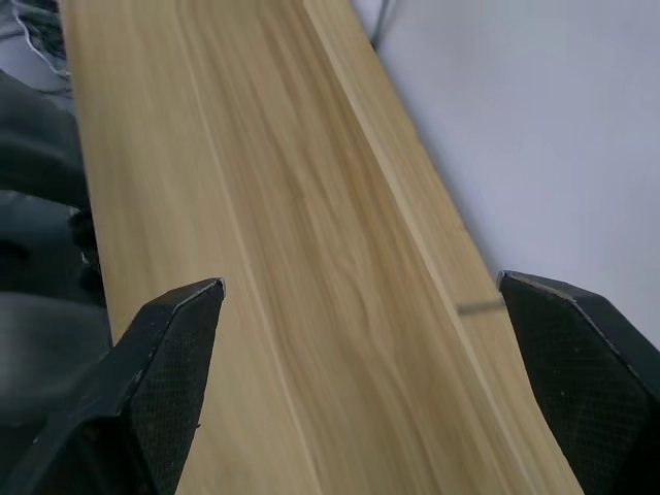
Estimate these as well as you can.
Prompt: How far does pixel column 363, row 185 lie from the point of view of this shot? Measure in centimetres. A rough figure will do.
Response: 35cm

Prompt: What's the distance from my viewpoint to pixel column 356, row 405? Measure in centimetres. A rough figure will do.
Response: 28cm

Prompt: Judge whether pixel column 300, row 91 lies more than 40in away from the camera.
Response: No

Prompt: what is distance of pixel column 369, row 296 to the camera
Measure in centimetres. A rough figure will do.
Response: 31cm

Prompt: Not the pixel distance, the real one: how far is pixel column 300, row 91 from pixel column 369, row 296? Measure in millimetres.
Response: 202mm

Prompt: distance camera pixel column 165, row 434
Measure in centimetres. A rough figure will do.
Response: 7cm

